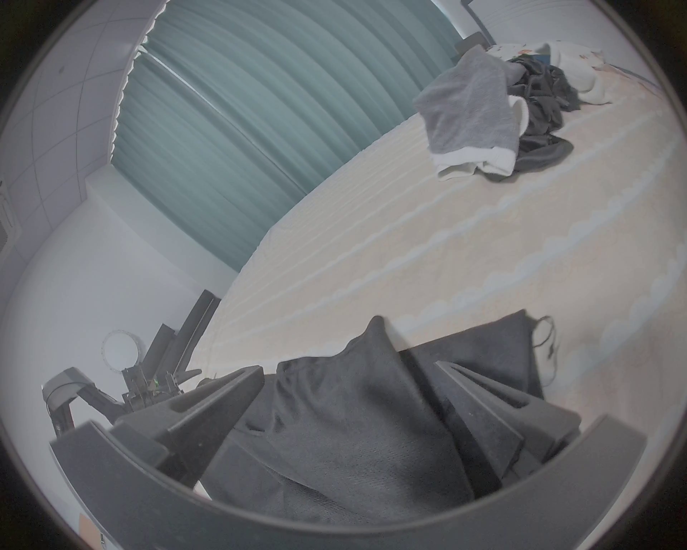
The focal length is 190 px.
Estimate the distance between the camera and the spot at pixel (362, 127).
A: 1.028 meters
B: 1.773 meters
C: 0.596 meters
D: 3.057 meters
A
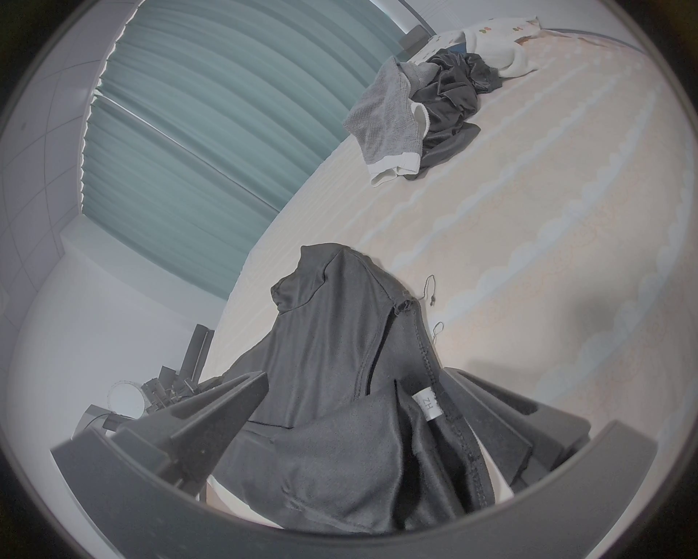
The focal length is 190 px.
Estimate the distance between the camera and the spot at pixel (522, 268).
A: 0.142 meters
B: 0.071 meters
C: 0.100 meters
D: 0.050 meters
C
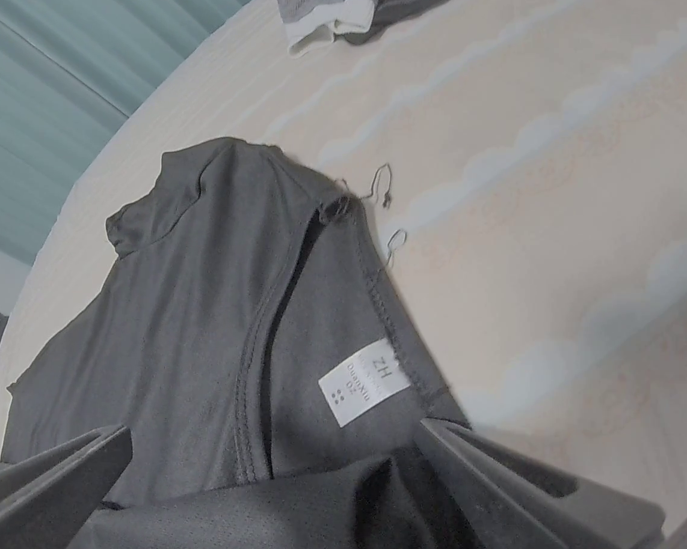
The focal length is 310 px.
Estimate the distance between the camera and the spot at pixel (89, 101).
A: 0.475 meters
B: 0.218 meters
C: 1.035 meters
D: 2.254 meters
C
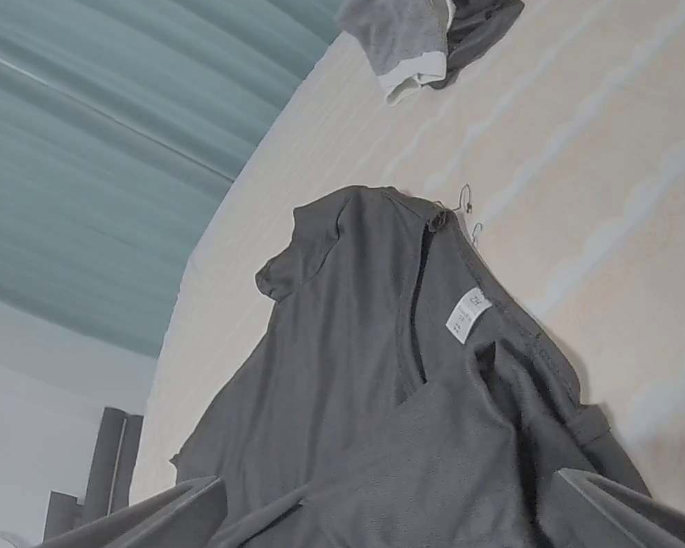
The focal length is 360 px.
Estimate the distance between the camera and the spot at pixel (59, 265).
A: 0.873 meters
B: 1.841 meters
B
